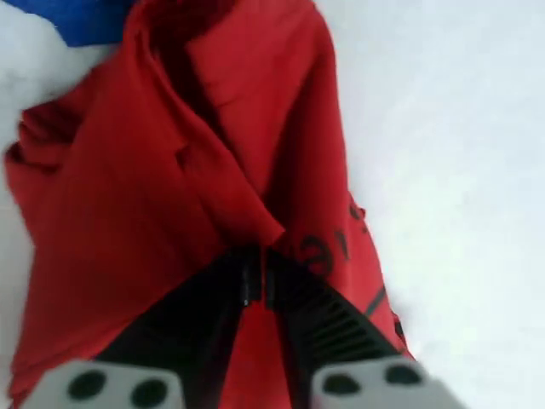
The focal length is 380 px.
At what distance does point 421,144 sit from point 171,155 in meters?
0.105

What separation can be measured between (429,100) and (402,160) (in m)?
0.027

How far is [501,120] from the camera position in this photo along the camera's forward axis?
170mm

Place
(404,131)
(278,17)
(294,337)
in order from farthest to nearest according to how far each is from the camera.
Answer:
(404,131) > (278,17) > (294,337)

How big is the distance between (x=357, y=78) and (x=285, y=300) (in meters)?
0.098

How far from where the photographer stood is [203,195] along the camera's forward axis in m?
0.136

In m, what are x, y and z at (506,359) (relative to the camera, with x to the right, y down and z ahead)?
(0.110, 0.076, 0.189)

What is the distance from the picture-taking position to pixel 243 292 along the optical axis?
121 millimetres

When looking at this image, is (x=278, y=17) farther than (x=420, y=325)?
No

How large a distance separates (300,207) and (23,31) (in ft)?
0.391

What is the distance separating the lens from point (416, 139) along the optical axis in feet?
0.543

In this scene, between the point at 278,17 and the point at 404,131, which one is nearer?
the point at 278,17

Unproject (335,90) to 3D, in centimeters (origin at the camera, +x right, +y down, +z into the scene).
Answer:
(2.0, -4.2, 14.3)

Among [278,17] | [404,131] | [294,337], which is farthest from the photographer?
[404,131]

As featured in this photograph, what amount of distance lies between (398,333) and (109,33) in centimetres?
17.2

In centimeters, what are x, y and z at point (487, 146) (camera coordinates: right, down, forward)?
(9.1, -2.6, 17.1)

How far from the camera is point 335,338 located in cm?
9.0

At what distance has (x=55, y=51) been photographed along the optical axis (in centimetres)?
14.1

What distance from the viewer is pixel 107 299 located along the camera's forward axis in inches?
5.63

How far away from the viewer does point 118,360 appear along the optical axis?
80 mm

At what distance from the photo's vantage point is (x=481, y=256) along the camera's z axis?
0.585 feet

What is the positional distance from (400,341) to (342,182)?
0.276ft
